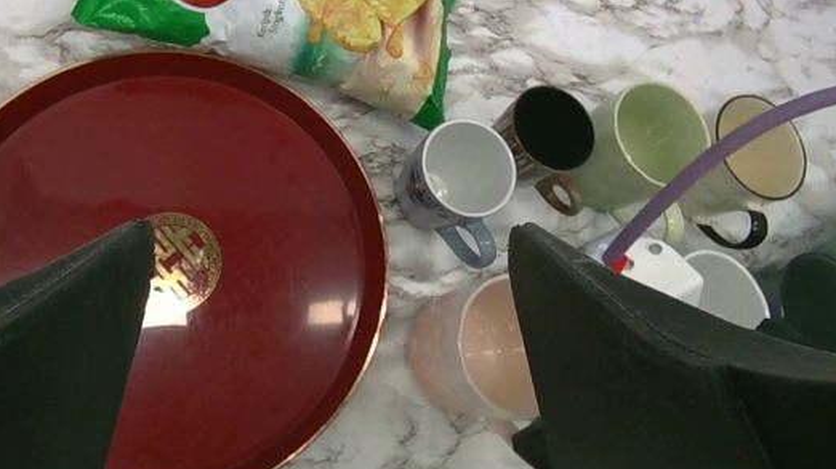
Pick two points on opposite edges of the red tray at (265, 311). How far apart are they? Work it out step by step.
Real span: about 30.1 cm
Edges: (3, 104), (324, 424)
Span in the image = sqrt((324 - 3)^2 + (424 - 104)^2) = 453 px
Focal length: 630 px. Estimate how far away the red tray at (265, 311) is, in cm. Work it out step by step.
Distance = focal length * real span / span in the image = 630 * 30.1 / 453 = 41.9 cm
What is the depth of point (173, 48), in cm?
45.2
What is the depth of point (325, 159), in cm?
48.4
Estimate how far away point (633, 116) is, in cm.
52.2
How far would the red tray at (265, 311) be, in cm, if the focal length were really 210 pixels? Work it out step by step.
Distance = focal length * real span / span in the image = 210 * 30.1 / 453 = 14.0 cm
